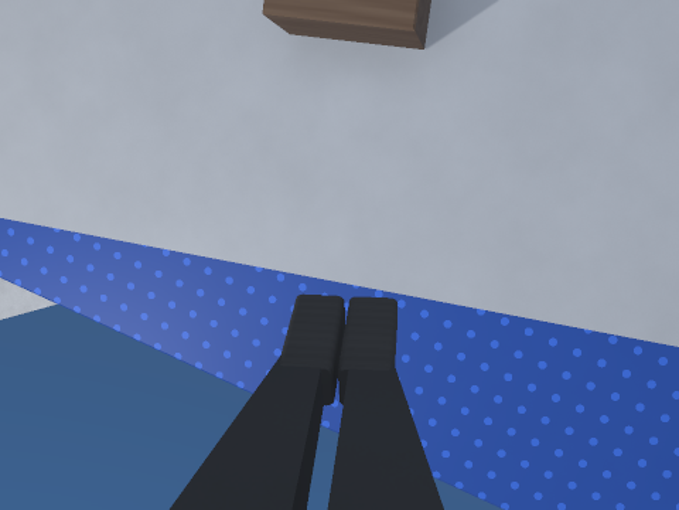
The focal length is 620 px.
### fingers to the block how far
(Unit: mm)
262 mm.

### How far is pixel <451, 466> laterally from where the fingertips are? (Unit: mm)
44 mm to the right.

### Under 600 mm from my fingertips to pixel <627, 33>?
Yes.

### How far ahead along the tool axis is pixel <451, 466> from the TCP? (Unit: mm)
160 mm.

